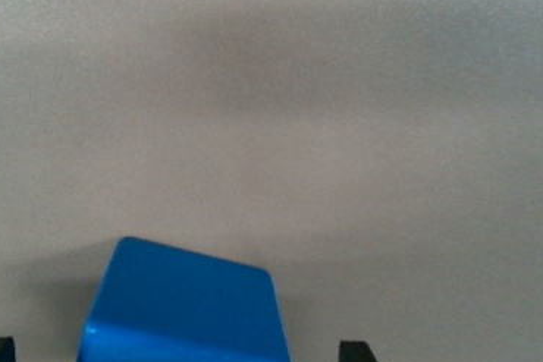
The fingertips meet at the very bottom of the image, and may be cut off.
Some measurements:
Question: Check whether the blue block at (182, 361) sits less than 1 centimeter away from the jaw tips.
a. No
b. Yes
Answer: a. No

